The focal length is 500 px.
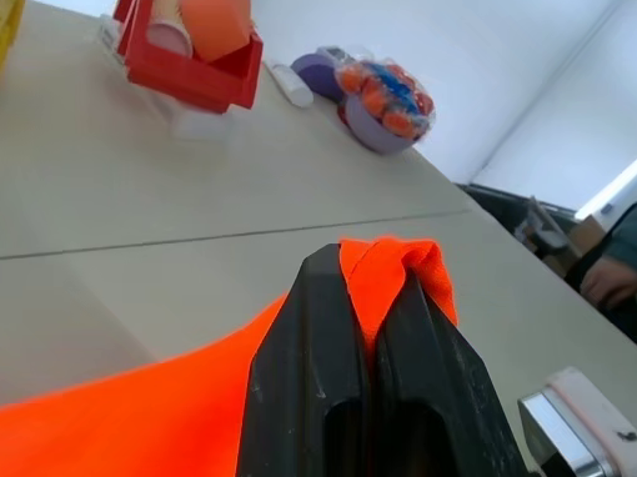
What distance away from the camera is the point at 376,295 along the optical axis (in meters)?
0.074

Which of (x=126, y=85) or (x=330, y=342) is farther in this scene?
(x=126, y=85)

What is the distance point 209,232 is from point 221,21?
209mm

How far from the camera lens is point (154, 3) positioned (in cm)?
44.2

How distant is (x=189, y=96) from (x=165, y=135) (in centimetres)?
4.3

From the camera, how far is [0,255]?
0.261 metres

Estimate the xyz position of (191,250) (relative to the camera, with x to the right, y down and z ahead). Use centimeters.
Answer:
(-9.0, 0.8, 34.9)

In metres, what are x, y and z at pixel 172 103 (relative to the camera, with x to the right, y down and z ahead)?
(-0.135, -0.126, 0.450)

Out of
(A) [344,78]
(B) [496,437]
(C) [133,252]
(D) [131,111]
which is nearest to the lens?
(B) [496,437]

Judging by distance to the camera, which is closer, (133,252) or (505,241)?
(133,252)

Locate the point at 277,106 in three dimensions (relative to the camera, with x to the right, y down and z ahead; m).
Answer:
(-0.055, -0.179, 0.666)

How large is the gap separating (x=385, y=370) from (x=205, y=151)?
1.423 feet

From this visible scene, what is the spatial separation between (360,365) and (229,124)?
46.1 cm

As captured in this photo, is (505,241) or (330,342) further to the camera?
(505,241)

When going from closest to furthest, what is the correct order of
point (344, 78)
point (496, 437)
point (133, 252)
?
1. point (496, 437)
2. point (133, 252)
3. point (344, 78)

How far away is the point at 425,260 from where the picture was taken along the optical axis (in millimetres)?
84

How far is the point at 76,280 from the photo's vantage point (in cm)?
27.7

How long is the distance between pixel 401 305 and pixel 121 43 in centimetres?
42.4

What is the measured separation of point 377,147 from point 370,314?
2.207 ft

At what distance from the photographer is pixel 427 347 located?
6.6 cm

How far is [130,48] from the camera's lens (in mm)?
390

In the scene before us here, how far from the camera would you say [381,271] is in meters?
0.077

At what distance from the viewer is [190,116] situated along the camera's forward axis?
0.449 metres
